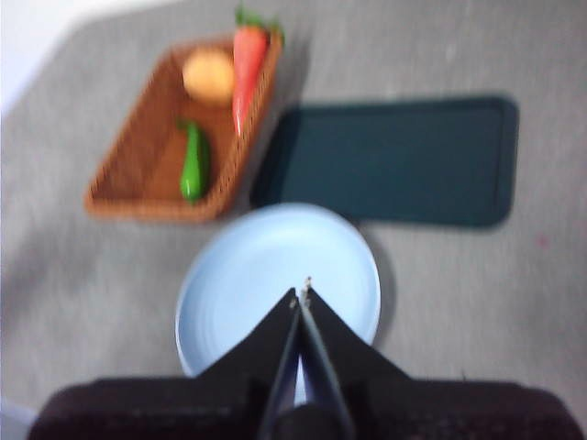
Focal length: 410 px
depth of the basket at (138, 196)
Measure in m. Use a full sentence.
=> The basket at (138, 196) sits 0.531 m from the camera.
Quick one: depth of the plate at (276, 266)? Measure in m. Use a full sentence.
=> Along the camera's viewing axis, the plate at (276, 266) is 0.422 m out.
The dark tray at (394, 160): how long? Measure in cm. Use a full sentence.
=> The estimate for the length of the dark tray at (394, 160) is 26.6 cm.
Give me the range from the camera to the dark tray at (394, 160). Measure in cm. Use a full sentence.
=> The z-distance from the camera to the dark tray at (394, 160) is 43.2 cm.
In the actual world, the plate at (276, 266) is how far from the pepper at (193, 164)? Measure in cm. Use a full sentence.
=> The distance of the plate at (276, 266) from the pepper at (193, 164) is about 15.8 cm.
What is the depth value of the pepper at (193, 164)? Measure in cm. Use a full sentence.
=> The pepper at (193, 164) has a depth from the camera of 47.6 cm.
